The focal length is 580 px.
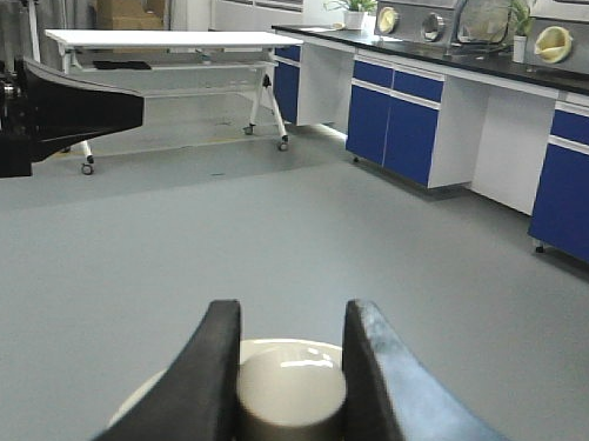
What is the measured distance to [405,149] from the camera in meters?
3.249

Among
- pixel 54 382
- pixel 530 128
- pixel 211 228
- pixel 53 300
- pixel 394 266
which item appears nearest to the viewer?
pixel 54 382

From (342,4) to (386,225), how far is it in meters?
2.259

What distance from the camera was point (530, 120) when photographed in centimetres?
287.6

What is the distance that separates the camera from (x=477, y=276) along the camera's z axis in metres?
2.406

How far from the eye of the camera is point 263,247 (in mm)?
2537

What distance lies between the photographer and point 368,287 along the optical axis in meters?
2.272

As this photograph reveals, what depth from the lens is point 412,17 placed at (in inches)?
128.96

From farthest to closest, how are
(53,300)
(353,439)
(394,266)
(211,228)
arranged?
(211,228) → (394,266) → (53,300) → (353,439)

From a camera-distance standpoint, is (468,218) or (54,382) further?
(468,218)

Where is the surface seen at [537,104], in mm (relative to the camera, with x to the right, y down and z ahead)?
(1185, -569, 2820)

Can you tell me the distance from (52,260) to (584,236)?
215.2cm

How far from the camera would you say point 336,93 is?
4.283m

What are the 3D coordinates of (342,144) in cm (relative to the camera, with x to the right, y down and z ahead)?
(35.0, -55.5, 416.5)

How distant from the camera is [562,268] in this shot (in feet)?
8.260

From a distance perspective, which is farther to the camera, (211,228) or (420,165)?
(420,165)

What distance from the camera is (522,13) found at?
288.3cm

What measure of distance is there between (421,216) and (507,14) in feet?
4.136

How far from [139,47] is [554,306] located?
250.1cm

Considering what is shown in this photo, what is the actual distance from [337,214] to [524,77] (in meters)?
1.068

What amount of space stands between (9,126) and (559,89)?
244.5 cm

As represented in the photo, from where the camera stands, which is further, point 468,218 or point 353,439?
point 468,218

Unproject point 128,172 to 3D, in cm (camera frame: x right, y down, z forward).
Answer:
(-96.1, -28.1, 334.8)
